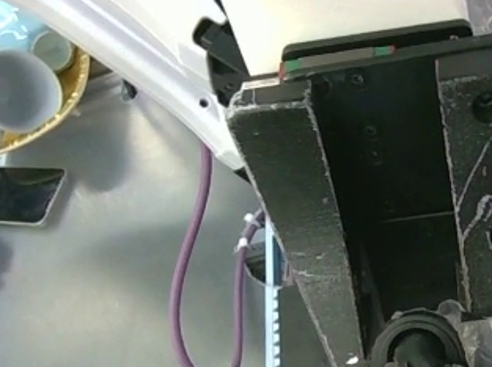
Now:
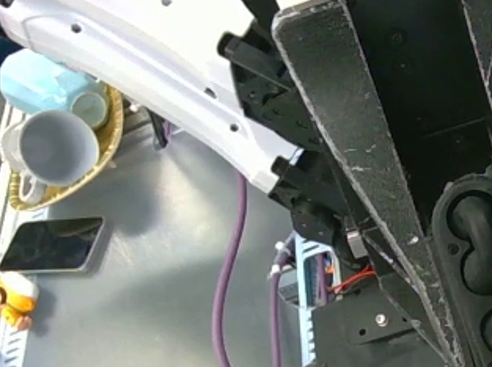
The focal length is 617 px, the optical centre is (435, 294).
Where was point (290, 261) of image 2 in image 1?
[259, 232]
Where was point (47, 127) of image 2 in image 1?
[6, 68]
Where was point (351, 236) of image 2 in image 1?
hidden
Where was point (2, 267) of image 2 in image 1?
out of view
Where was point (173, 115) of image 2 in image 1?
[140, 83]
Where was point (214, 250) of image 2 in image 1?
[180, 214]
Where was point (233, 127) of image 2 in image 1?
[203, 102]
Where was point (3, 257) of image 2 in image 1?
out of view
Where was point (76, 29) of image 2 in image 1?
out of view
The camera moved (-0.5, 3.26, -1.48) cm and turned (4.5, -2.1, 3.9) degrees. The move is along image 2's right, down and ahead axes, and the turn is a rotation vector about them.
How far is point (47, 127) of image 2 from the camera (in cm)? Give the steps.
Same point in image 1: (6, 68)
Lens distortion: too large to triangulate
Depth by eye ≈ 69.3 cm
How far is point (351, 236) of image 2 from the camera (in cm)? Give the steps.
Same point in image 1: hidden, so can't triangulate
Depth by eye ≈ 46.5 cm
